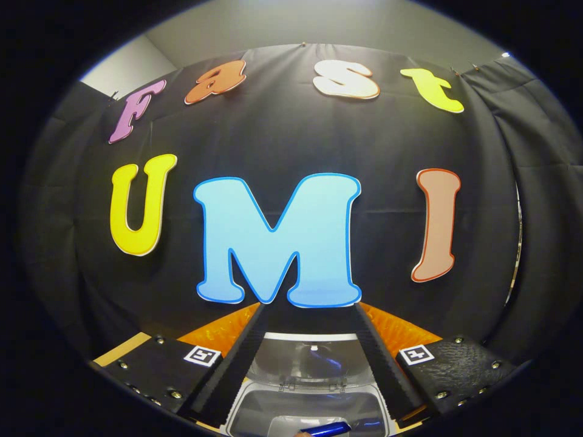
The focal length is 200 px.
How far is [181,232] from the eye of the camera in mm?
389

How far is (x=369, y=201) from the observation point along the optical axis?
35.3 centimetres

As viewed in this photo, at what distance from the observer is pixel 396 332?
8.4 cm

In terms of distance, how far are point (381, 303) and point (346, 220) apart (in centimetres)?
22.7

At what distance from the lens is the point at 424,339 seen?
6.6 cm

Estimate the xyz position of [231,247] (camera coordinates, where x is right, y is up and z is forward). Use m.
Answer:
(-0.118, -0.063, 0.360)

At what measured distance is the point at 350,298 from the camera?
12.98 inches

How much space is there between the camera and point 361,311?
0.124 m

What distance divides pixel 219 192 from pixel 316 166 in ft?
0.669

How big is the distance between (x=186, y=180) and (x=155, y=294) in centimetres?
36.7

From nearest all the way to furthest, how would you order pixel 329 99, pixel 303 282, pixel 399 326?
pixel 399 326
pixel 303 282
pixel 329 99

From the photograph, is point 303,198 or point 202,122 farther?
point 202,122

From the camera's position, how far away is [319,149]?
1.215 feet

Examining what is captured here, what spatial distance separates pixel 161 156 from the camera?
0.407m

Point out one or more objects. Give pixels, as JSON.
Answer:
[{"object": "pop can", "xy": [327, 430]}, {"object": "bin lid", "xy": [307, 361]}]

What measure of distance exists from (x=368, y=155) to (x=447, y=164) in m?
0.219

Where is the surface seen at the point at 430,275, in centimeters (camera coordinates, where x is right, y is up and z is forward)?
(32.5, -15.1, 34.9)

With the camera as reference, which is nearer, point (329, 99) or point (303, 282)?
point (303, 282)
